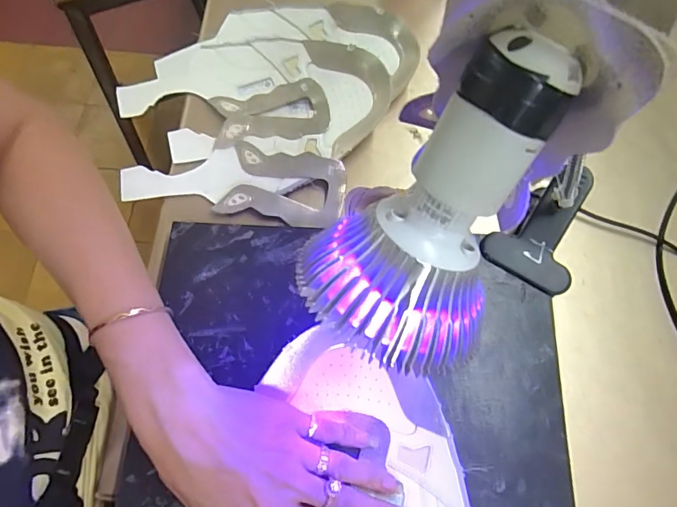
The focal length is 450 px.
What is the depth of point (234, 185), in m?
0.395
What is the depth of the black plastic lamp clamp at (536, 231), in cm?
37.5
